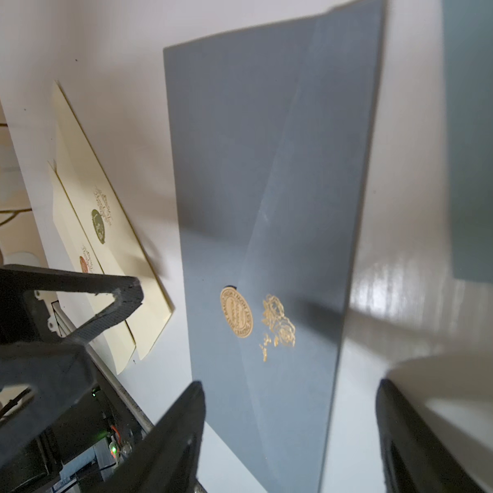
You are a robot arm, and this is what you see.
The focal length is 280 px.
What's the approach-axis offset to the envelope seen at (271, 89) from the fingertips? Roughly is fine. Reply in plain English.
Answer: 4 cm along the approach axis.
what's the in-plane offset to the envelope seen at (271, 89) from the tool tip's line
Roughly is fine. Reply in plain English.
Answer: Shift 1 cm left and 9 cm up.
Looking at this frame, how far are the fingertips from the round gold seal? Roughly is fine. Reply in plain English.
Answer: About 5 cm from the round gold seal.
